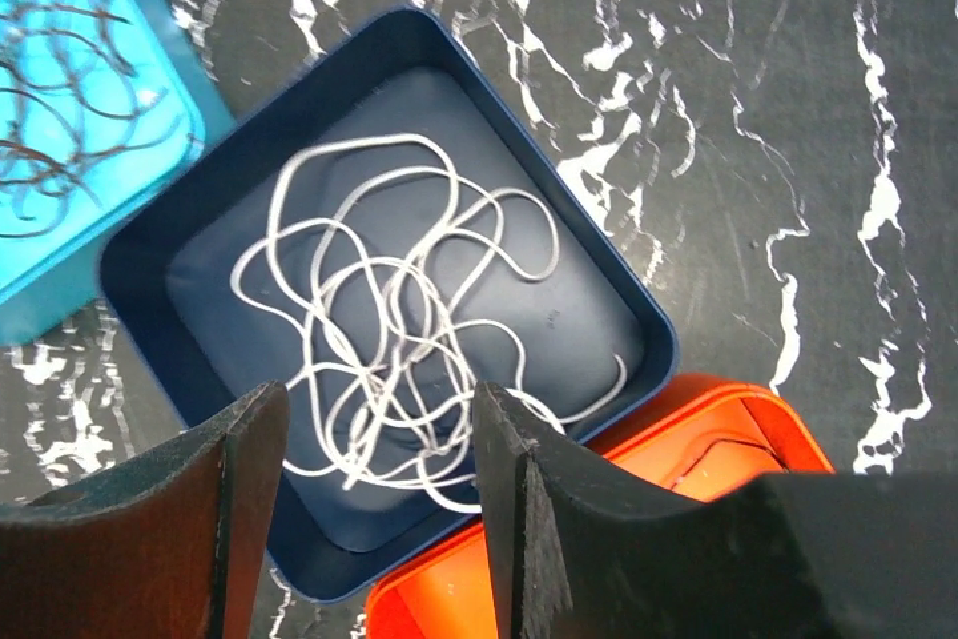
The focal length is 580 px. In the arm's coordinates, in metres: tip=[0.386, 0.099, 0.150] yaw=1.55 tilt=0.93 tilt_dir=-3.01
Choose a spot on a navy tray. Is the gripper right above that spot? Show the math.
Navy tray: at (395, 83)
Where the gripper would land: (442, 373)
Gap right in the picture ≈ -0.020 m
Gap up in the picture ≈ 0.142 m
Picture right, in the arm's axes = (cos(yaw), sin(yaw)) = (cos(1.55), sin(1.55)) = (0.021, 1.000)
Picture up, in the arm's axes = (-sin(yaw), cos(yaw)) = (-1.000, 0.021)
Move = gap right × picture right + gap up × picture up = -0.020 × (0.021, 1.000) + 0.142 × (-1.000, 0.021) = (-0.142, -0.017) m
New position = tip + move = (0.386, 0.099) + (-0.142, -0.017) = (0.244, 0.082) m
Distance to move = √((-0.142)² + (-0.017)²) = 0.143 m
Lined up (within 0.02 m)? 0.143 ≥ 0.02, so no
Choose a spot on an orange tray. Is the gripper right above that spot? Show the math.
Orange tray: at (717, 433)
Where the gripper would land: (442, 373)
Gap right in the picture ≈ 0.124 m
Gap up in the picture ≈ -0.027 m
Picture right, in the arm's axes = (cos(yaw), sin(yaw)) = (cos(1.55), sin(1.55)) = (0.021, 1.000)
Picture up, in the arm's axes = (-sin(yaw), cos(yaw)) = (-1.000, 0.021)
Move = gap right × picture right + gap up × picture up = 0.124 × (0.021, 1.000) + (-0.027) × (-1.000, 0.021) = (0.030, 0.123) m
New position = tip + move = (0.386, 0.099) + (0.030, 0.123) = (0.416, 0.222) m
Distance to move = √(0.030² + 0.123²) = 0.127 m
Lined up (within 0.02 m)? 0.127 ≥ 0.02, so no
